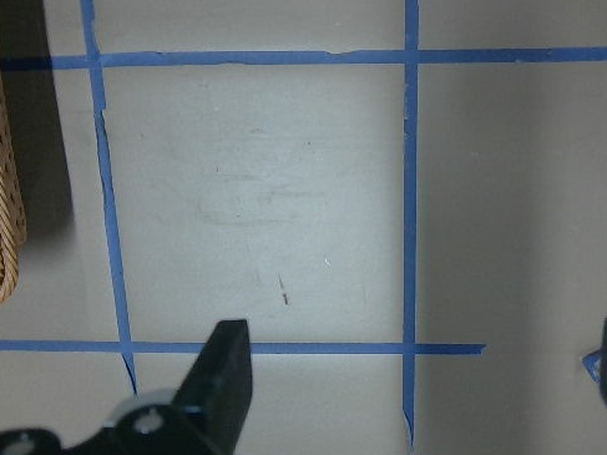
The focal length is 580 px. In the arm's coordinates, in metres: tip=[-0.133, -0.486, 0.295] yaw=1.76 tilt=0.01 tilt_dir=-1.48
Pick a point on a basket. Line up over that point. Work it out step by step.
Basket: pixel (0, 222)
Where the gripper would land: (409, 161)
Gap right in the picture ≈ -0.285 m
Gap up in the picture ≈ -0.029 m
Picture right, in the arm's axes = (cos(yaw), sin(yaw)) = (cos(1.76), sin(1.76)) = (-0.188, 0.982)
Picture up, in the arm's axes = (-sin(yaw), cos(yaw)) = (-0.982, -0.188)
Move = gap right × picture right + gap up × picture up = -0.285 × (-0.188, 0.982) + (-0.029) × (-0.982, -0.188) = (0.082, -0.274) m
New position = tip + move = (-0.133, -0.486) + (0.082, -0.274) = (-0.051, -0.760) m
Length of the move = √(0.082² + (-0.274)²) = 0.286 m
Lined up already (within 0.02 m)? 0.286 ≥ 0.02, so no
